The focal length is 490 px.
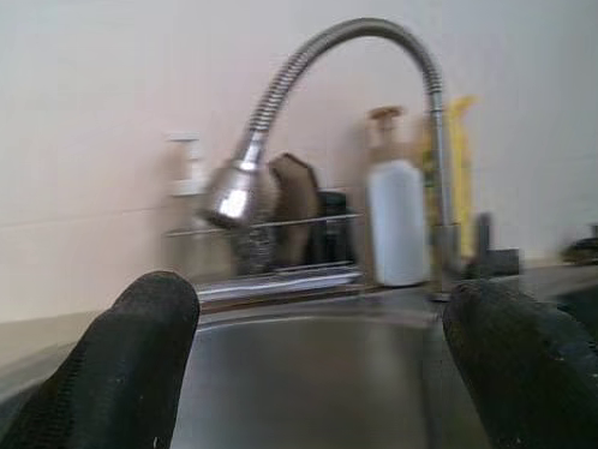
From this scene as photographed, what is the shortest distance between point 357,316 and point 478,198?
227mm

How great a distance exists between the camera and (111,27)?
21.81 inches

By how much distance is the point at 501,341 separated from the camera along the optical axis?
0.082m

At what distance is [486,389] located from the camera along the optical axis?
86 mm

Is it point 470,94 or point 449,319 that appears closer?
point 449,319

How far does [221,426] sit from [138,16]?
45.3cm

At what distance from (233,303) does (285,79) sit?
0.243 m

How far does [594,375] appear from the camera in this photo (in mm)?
64

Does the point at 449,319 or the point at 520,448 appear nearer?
the point at 520,448

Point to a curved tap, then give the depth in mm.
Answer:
[293,67], 371 mm

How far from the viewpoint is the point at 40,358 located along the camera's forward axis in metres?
0.417

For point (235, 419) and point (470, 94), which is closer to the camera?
point (235, 419)

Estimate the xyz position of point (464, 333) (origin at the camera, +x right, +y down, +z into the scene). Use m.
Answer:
(0.032, 0.021, 0.095)

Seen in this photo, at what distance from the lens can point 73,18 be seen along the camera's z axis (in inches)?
21.70

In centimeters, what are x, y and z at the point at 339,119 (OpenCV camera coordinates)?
(4.6, -12.1, 56.9)

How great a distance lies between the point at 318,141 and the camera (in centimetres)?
57.0

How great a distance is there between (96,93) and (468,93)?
1.403ft

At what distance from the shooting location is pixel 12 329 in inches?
20.93
